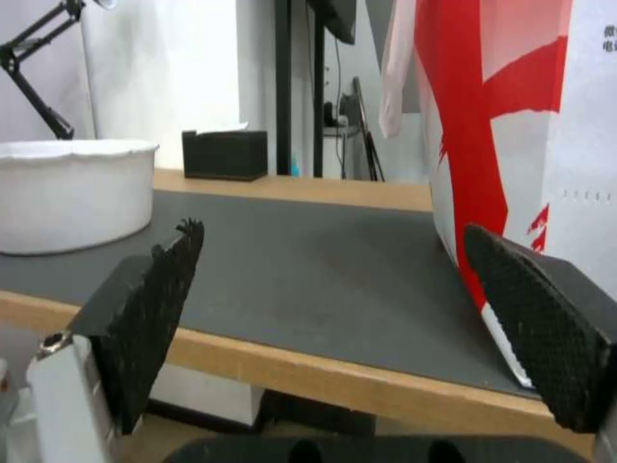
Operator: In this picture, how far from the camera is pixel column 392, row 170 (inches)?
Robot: Around 120.0 in.
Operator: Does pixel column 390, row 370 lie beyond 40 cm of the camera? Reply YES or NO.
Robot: NO
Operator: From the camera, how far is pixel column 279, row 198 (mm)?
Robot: 666 mm, roughly.
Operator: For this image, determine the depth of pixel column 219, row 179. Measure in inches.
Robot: Estimated at 33.2 in.
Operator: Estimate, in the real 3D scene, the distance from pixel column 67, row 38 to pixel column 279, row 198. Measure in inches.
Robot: Approximately 33.7 in.
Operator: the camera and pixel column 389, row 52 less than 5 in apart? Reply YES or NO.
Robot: NO
